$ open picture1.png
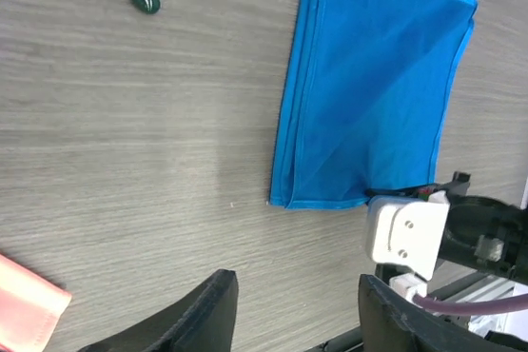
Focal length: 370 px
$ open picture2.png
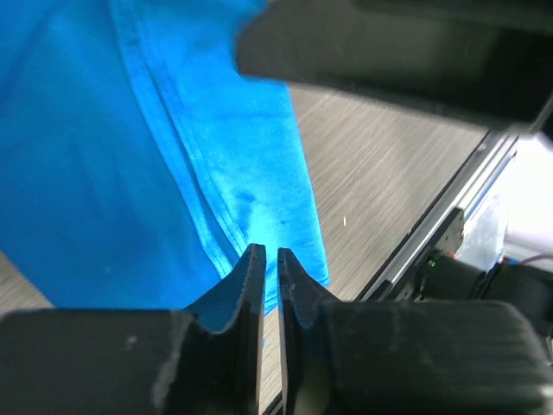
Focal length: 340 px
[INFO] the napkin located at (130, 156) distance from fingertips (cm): 8
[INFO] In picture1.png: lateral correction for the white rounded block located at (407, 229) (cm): right: 7
